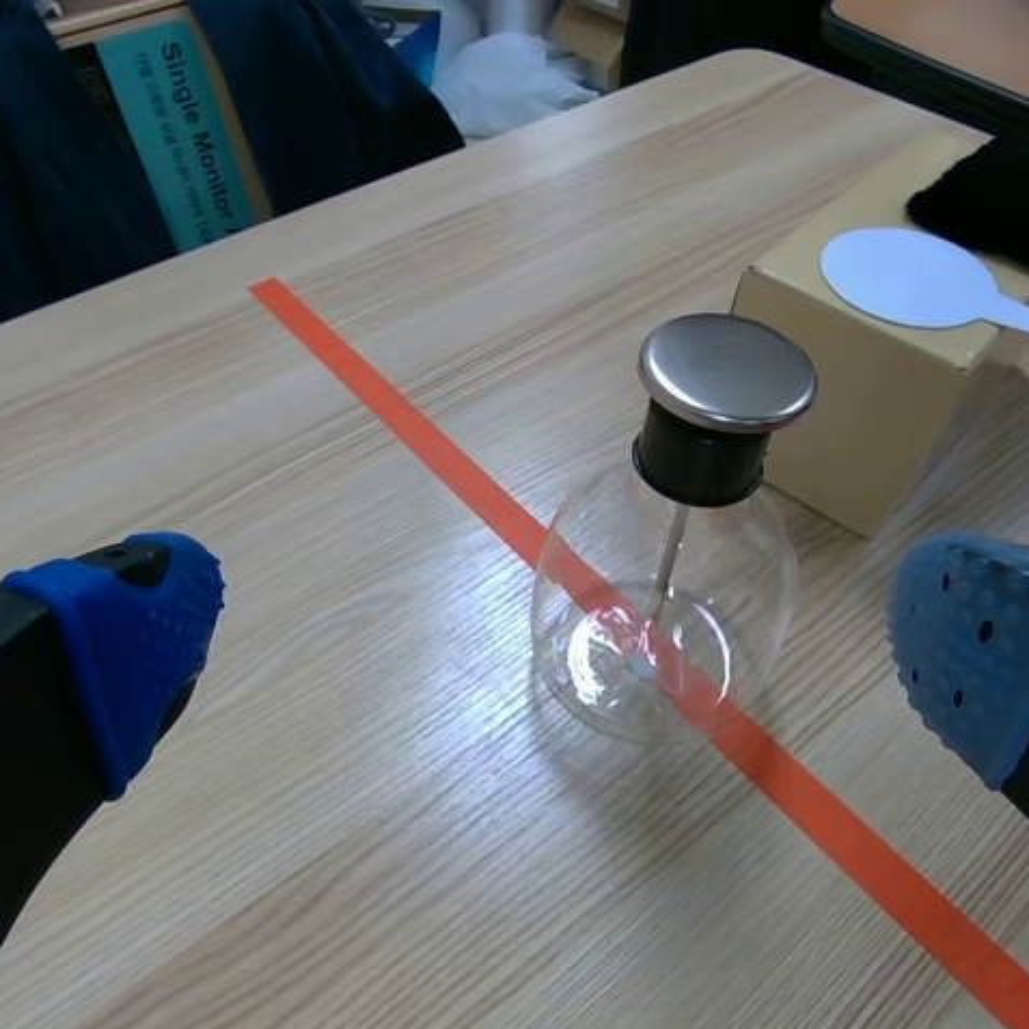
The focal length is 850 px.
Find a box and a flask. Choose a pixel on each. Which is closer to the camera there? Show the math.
Box: at (894, 382), depth ≈ 33.5 cm
Flask: at (667, 559), depth ≈ 27.0 cm
Depths: 27.0 < 33.5
Answer: flask
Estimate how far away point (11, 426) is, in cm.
44.5
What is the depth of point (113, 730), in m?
0.09
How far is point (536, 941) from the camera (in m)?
0.28
